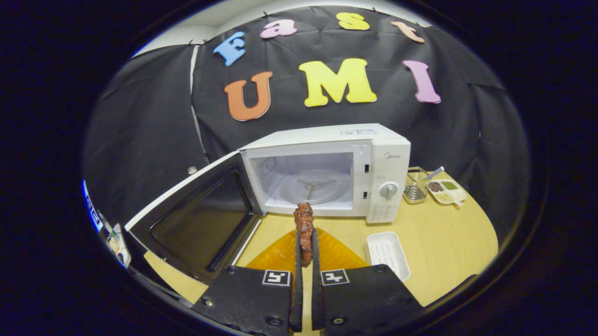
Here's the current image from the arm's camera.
### From where the camera is, is the spot at (x=347, y=206) the more distant one compared to the white microwave oven near (x=327, y=172)? Return a boolean.
false

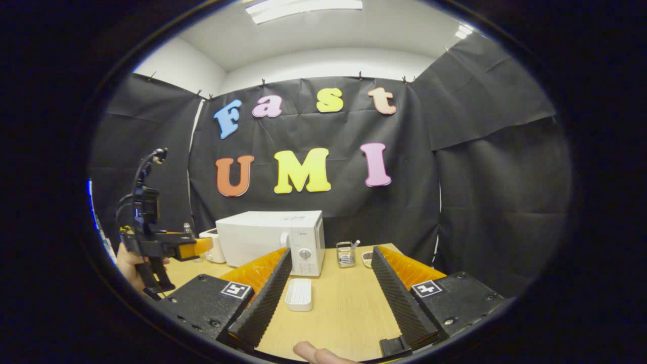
### From where the camera is, is the white rectangular tray near (x=299, y=294) the more distant one compared to the microwave oven near (x=275, y=240)? Return a boolean.
false

